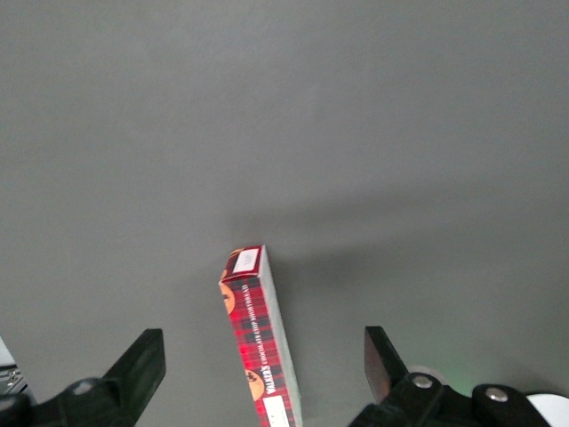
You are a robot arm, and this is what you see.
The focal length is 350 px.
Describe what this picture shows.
A narrow box with a red and black plaid pattern is on a plain grey surface, with the black fingers of a gripper on either side at the bottom of the view.
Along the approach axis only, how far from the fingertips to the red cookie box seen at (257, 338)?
20.9 cm
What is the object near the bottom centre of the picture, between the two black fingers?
A red plaid box
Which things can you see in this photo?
A red and black plaid box with white sides, two black gripper fingers and a plain grey surface.
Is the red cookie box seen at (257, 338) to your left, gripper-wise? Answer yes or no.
yes
